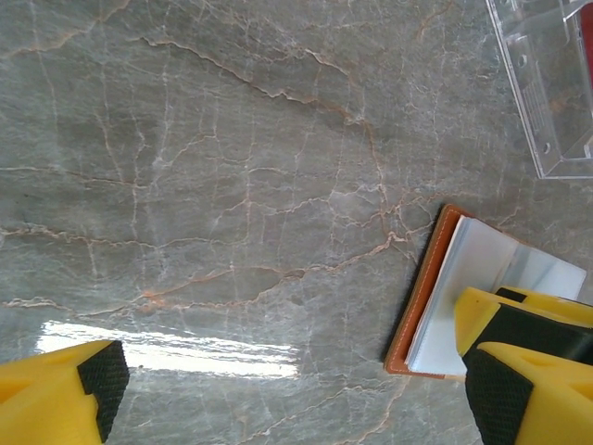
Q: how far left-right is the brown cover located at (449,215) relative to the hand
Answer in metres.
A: 0.09 m to the right
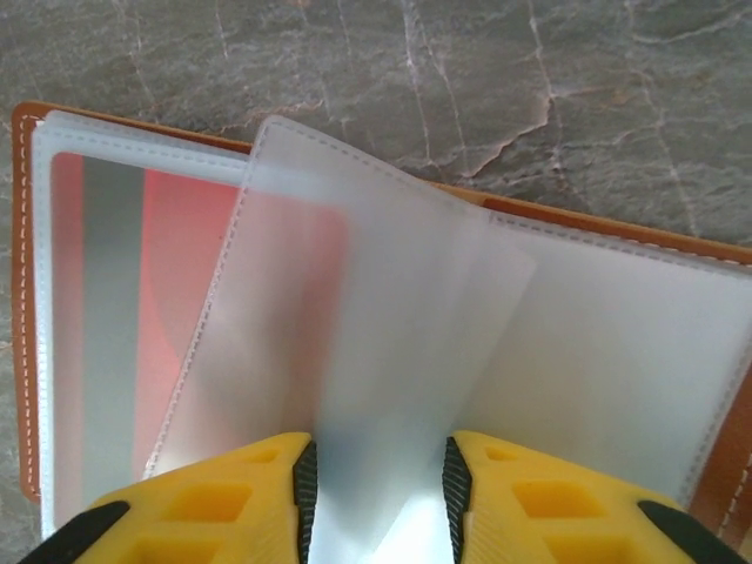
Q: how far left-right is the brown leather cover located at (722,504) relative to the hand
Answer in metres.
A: 0.06 m to the right
